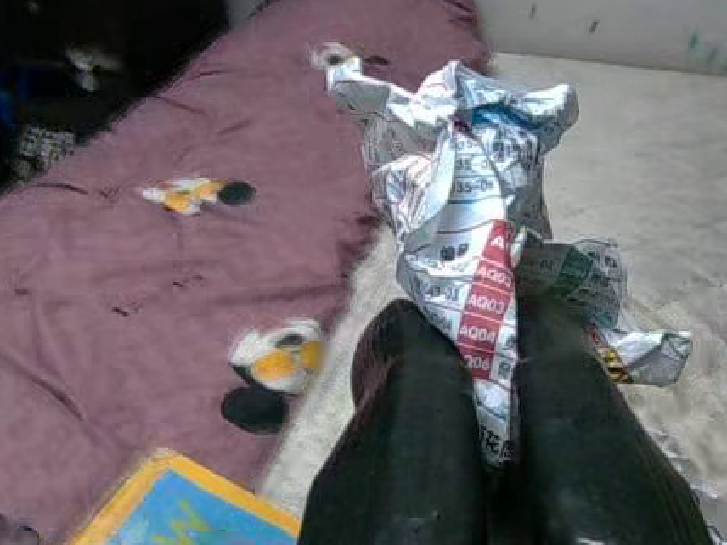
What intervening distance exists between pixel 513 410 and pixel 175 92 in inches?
45.21

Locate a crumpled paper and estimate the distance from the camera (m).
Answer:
[459, 196], 0.088 m

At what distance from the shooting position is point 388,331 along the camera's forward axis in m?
0.08

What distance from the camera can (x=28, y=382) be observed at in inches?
20.67

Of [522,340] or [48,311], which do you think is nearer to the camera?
[522,340]

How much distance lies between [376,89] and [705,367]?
2.012ft

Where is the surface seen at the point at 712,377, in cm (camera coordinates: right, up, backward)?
(31.7, -9.6, -60.5)

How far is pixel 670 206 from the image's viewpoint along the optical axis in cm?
85.8

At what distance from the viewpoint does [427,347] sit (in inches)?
2.94

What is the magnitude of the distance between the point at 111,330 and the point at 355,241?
0.27 meters

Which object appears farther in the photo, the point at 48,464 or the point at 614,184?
the point at 614,184

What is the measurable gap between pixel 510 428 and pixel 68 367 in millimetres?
598

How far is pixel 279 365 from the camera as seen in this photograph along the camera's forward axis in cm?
60.6

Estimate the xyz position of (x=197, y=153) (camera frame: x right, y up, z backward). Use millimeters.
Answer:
(-223, 160, -958)

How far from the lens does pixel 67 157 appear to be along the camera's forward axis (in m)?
0.97

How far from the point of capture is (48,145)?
1.31 m

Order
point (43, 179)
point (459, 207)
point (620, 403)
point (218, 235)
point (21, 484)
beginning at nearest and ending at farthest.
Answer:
point (620, 403), point (459, 207), point (21, 484), point (218, 235), point (43, 179)

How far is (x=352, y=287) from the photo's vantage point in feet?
2.39
